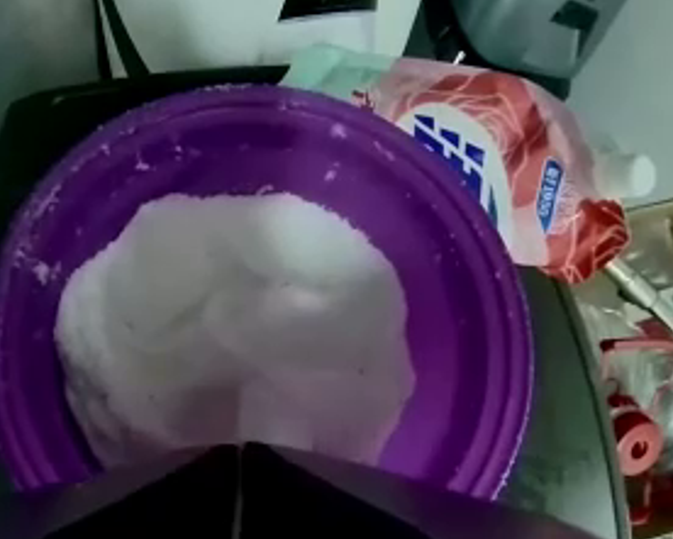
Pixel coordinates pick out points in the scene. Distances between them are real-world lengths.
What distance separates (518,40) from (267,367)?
98.3 centimetres

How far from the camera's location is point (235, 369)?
5.88 inches

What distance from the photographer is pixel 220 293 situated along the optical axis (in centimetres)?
16.1

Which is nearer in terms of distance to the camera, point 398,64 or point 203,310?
point 203,310

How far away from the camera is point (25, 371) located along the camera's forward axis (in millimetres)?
82

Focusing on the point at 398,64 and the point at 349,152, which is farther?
the point at 398,64

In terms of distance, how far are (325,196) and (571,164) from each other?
138mm

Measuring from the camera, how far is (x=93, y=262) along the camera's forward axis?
12.7cm

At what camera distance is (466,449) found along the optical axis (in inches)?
4.58

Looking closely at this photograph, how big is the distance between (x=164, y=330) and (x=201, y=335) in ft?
0.053

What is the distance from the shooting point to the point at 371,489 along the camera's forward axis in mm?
75

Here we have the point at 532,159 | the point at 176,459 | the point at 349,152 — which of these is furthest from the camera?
the point at 532,159

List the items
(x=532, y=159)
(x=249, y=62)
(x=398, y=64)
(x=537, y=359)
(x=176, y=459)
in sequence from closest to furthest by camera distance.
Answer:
(x=176, y=459), (x=532, y=159), (x=398, y=64), (x=537, y=359), (x=249, y=62)

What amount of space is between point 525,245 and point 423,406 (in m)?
0.146

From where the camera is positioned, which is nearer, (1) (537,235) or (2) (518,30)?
(1) (537,235)

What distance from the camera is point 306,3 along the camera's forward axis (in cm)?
43.9

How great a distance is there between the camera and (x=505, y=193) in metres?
0.233

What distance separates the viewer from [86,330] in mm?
116

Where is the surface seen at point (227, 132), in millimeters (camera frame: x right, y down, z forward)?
(-42, -55, 137)

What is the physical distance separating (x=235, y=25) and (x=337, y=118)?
415mm

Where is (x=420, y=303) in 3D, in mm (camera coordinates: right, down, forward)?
(38, 15, 168)

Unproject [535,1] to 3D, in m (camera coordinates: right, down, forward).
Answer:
(0.470, -0.576, 0.697)

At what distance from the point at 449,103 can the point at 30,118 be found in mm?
368
